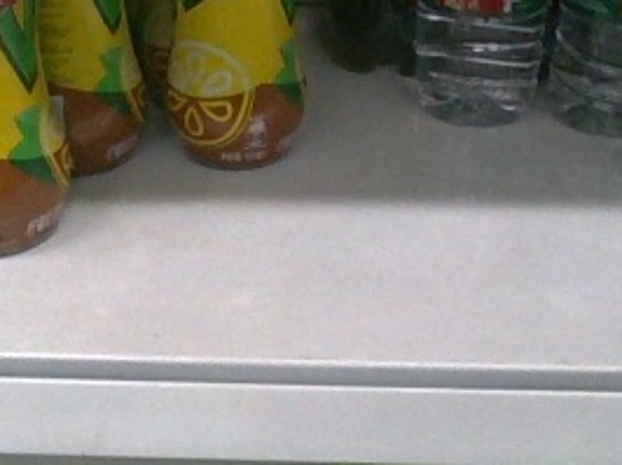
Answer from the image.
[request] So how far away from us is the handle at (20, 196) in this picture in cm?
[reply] Not in the image
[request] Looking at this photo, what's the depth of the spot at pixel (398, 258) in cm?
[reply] 39.2 cm
